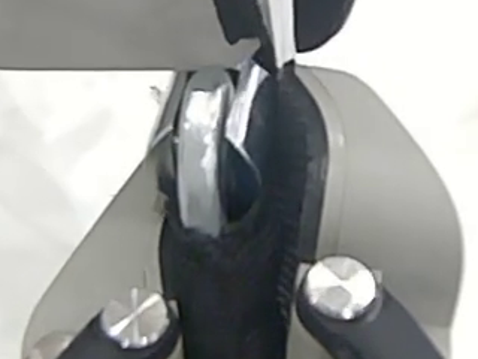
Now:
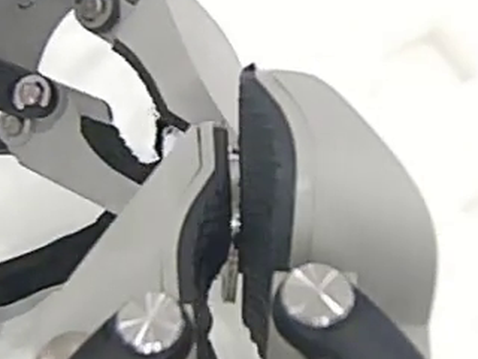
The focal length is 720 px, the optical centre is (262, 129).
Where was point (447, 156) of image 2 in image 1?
out of view
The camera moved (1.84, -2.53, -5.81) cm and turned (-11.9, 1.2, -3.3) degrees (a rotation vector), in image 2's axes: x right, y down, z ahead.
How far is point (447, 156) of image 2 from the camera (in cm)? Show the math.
In image 1: out of view, so can't triangulate
Estimated depth ≈ 33.1 cm
